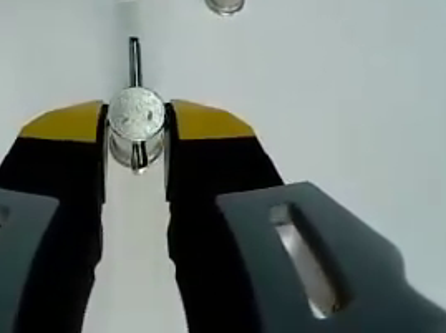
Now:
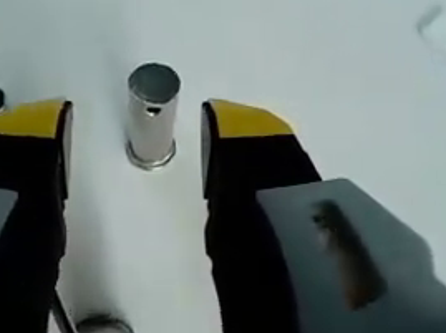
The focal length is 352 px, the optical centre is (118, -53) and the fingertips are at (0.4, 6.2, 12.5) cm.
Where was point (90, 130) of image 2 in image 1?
out of view
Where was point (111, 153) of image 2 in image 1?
out of view
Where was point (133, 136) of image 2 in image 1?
out of view
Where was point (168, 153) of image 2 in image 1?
[237, 5]
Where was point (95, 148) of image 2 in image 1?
out of view
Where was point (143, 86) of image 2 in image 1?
out of view
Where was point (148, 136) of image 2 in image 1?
out of view
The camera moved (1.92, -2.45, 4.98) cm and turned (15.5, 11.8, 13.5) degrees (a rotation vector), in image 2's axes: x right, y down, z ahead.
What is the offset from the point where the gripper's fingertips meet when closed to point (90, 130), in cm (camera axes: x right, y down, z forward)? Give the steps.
Match in image 1: out of view, so can't triangulate
Estimated depth ≈ 16.8 cm
Right of the camera ≈ -1.5 cm
Down from the camera ≈ 9.7 cm
From the fingertips = (right, down, depth) - fingertips = (-1.5, 9.7, 16.8) - (0.4, 6.2, 12.5) = (-1.9, 3.5, 4.3) cm
Between the fingers? no
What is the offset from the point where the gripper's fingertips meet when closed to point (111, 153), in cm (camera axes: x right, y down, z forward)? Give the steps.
Match in image 1: out of view, so can't triangulate
Estimated depth ≈ 15.7 cm
Right of the camera ≈ -0.3 cm
Down from the camera ≈ 10.5 cm
From the fingertips = (right, down, depth) - fingertips = (-0.3, 10.5, 15.7) - (0.4, 6.2, 12.5) = (-0.7, 4.3, 3.2) cm
Between the fingers? no
